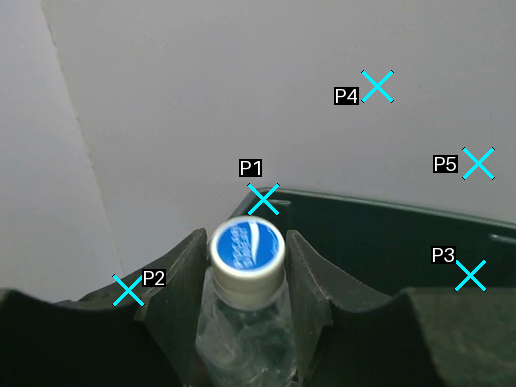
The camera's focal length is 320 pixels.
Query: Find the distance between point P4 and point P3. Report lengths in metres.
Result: 0.237
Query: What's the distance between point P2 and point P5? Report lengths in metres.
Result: 0.356
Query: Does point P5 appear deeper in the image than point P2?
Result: yep
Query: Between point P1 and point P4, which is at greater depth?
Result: point P1
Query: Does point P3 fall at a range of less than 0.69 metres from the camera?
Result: yep
